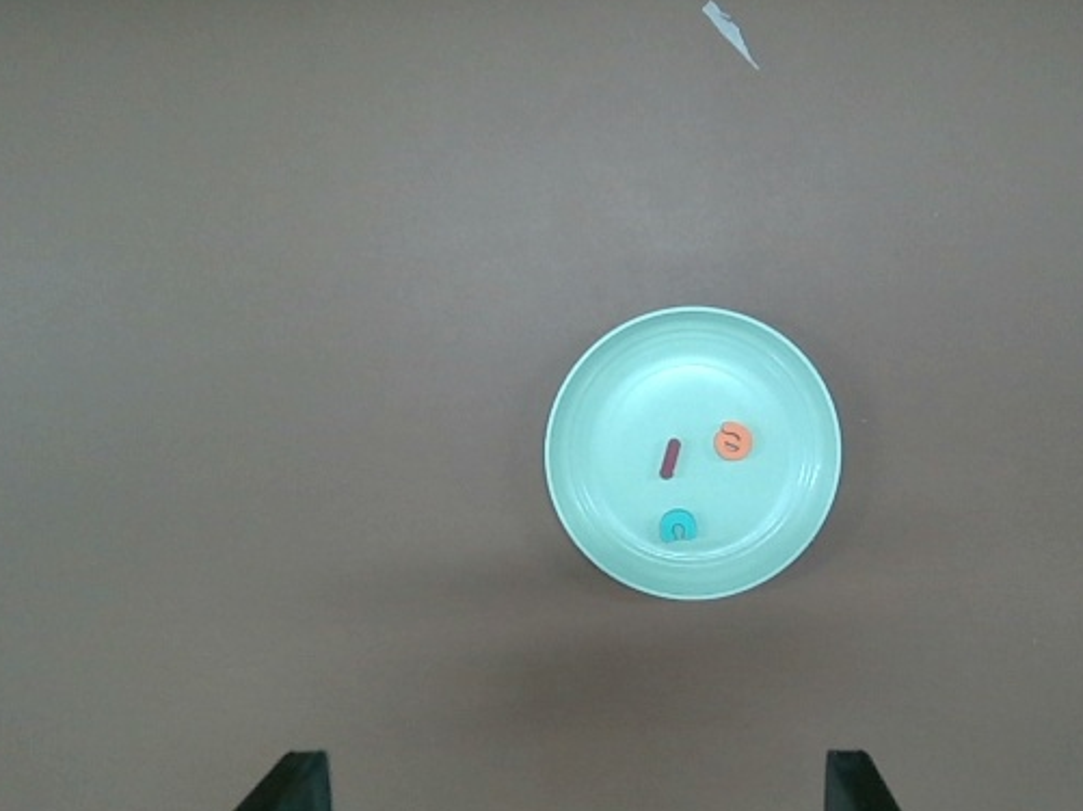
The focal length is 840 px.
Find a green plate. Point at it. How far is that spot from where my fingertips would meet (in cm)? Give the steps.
Where the fingertips would meet: at (581, 769), depth ≈ 16.4 cm
Green plate: at (701, 530), depth ≈ 58.5 cm
Ahead = object depth - fingertip depth = 58.5 - 16.4 = 42.1 cm
Right of the fingertips ≈ 5.8 cm
Down from the fingertips ≈ -0.8 cm
Distance = √(ahead² + right² + down²) = √(42.1² + 5.8² + (-0.8)²) = 42.5 cm
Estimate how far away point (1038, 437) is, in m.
0.585
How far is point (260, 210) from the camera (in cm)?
56.6
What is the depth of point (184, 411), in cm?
58.0
